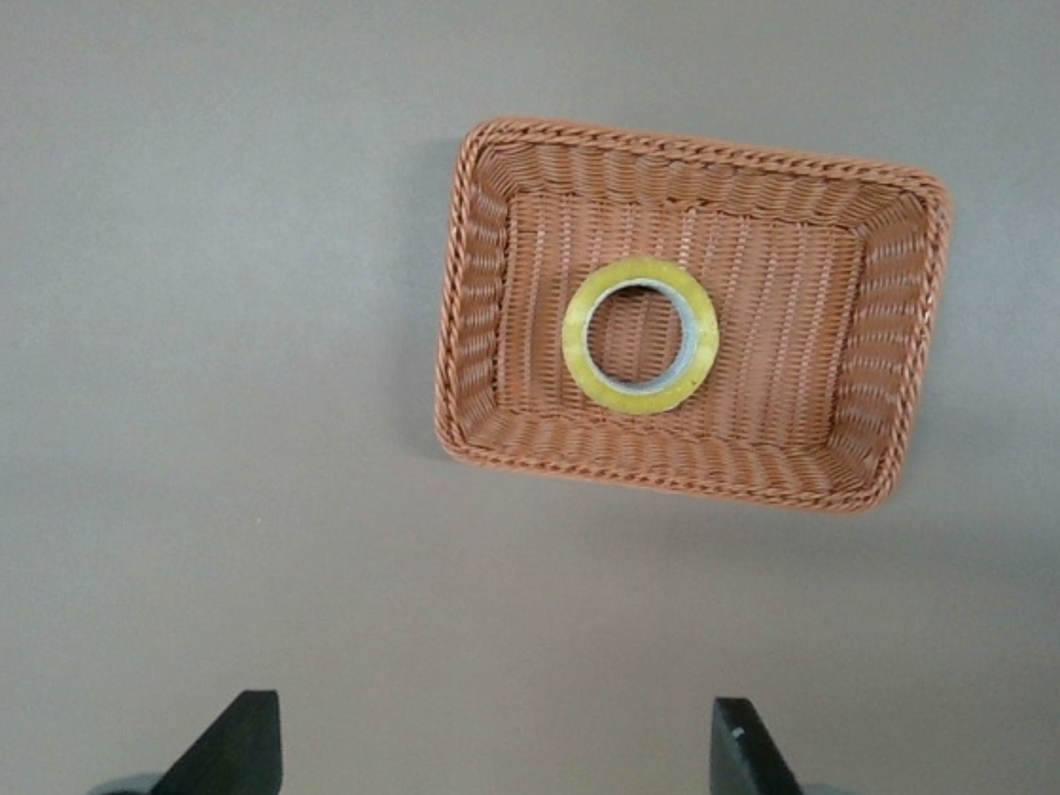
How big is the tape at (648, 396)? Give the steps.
Actual span ~ 11.5 cm
Opposite edges: (640, 258), (640, 413)
Span in the image = 413 - 258 = 155 px
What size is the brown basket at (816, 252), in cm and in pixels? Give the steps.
Actual span ~ 34.2 cm
Opposite edges: (446, 284), (927, 346)
Span in the image = sqrt((927 - 446)**2 + (346 - 284)**2) = 485 px
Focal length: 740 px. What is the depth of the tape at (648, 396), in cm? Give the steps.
Distance = focal length * actual span / span in the image = 740 * 11.5 / 155 = 54.9 cm
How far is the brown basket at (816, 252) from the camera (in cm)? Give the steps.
Distance = focal length * actual span / span in the image = 740 * 34.2 / 485 = 52.2 cm
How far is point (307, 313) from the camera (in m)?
0.59
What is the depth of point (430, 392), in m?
0.60
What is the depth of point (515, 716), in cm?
64.9
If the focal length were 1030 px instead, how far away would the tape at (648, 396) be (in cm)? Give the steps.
Distance = focal length * actual span / span in the image = 1030 * 11.5 / 155 = 76.4 cm
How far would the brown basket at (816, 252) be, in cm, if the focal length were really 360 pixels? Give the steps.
Distance = focal length * actual span / span in the image = 360 * 34.2 / 485 = 25.4 cm
